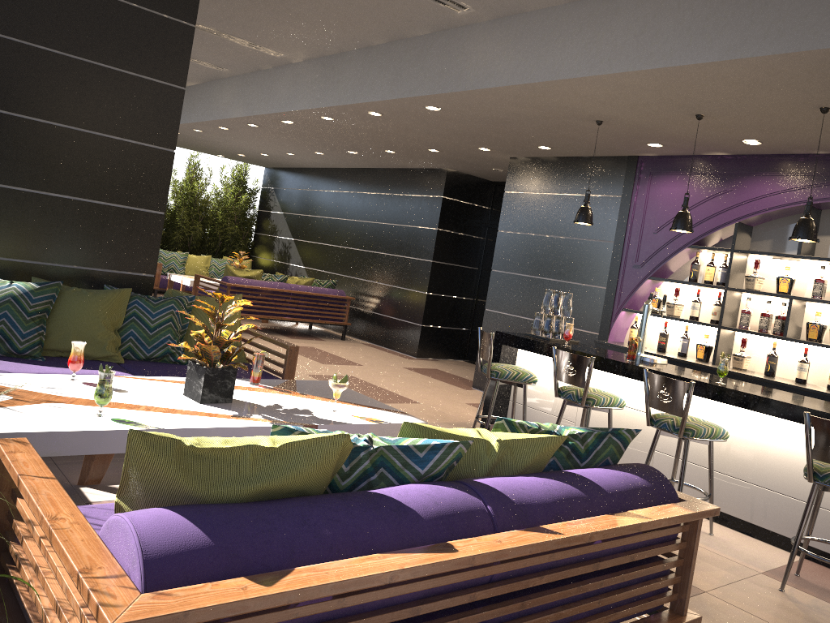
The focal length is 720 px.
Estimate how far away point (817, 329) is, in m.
5.73
